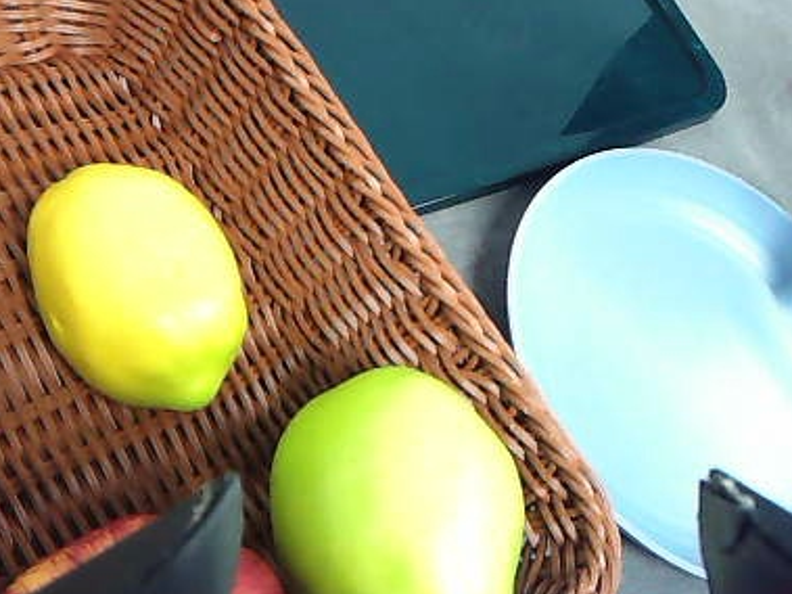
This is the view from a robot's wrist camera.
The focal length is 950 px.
Q: Would the right arm have the shorter reach to the lemon, if arms stood at the photo's left and right edges?
A: no
Q: If the basket located at 5,30 had to be moved to sit on the centre marker, should it go left or right?
A: right
